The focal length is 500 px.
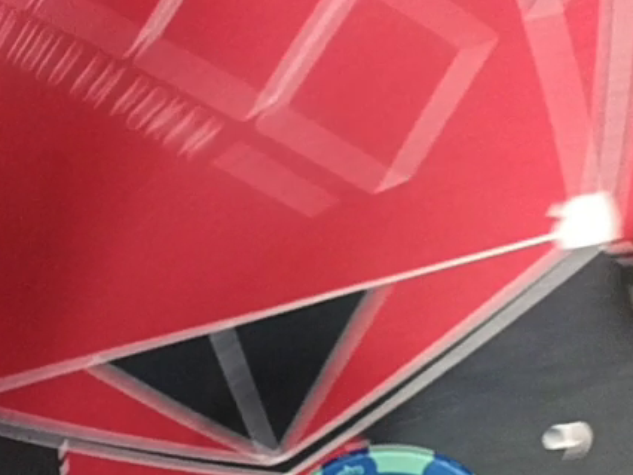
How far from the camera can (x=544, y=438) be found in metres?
0.131

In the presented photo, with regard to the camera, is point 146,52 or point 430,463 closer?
point 430,463

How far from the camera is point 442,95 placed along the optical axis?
0.120 metres

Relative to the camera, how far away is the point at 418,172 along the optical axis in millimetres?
123

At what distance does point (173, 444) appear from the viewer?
0.428 ft

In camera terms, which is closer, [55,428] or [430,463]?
[430,463]

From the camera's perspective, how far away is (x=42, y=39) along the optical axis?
11.8 cm

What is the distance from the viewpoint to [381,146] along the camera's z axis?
0.400ft

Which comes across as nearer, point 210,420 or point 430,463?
point 430,463

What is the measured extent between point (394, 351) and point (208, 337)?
0.049 meters

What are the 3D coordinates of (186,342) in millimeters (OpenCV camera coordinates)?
(-35, 27, 127)

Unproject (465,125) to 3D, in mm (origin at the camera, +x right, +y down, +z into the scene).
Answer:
(37, -29, 121)

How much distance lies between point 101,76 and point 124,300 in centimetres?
5.9

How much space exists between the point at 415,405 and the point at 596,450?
0.216 ft

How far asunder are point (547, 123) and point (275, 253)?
0.079 metres

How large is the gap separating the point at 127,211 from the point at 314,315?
0.055m

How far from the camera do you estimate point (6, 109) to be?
12.0 centimetres

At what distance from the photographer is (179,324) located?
126 millimetres

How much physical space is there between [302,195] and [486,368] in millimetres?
69

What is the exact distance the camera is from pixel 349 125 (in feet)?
0.398

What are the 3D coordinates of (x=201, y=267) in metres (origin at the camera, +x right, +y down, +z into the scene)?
(-0.029, 0.007, 0.125)
